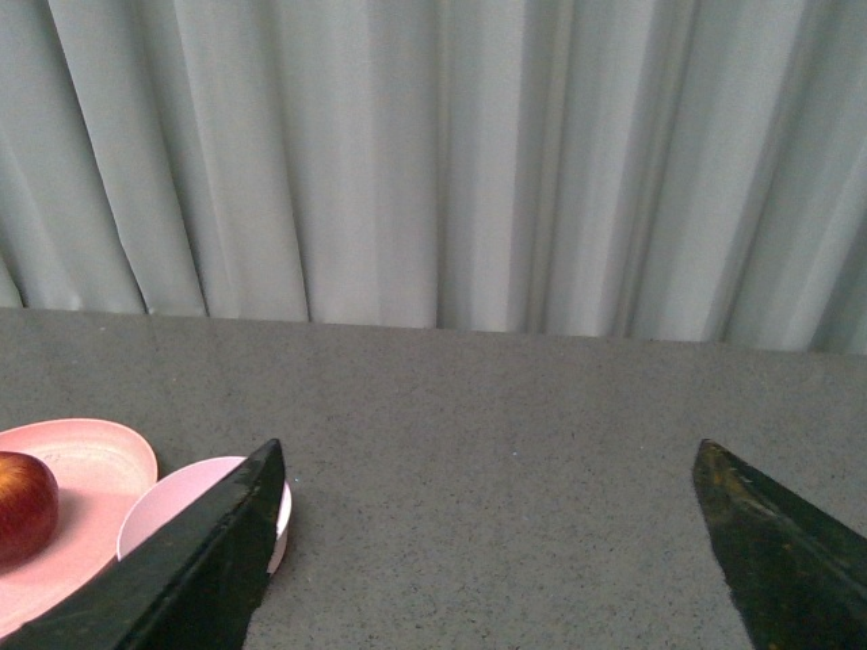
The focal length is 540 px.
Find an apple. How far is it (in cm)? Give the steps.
Pixel: (29, 484)
Endpoints: (29, 455), (29, 555)
Span in pixels = 555 - 455 = 100 px
Physical span ≈ 7.6 cm
Distance = focal length · physical span / span in pixels = 540 · 7.6 / 100 = 41.0 cm
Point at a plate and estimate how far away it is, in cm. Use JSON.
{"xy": [100, 461], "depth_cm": 50.6}
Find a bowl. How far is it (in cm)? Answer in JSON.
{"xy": [194, 480], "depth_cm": 44.1}
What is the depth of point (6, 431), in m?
0.51
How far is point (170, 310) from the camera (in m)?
0.75
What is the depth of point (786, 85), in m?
0.56
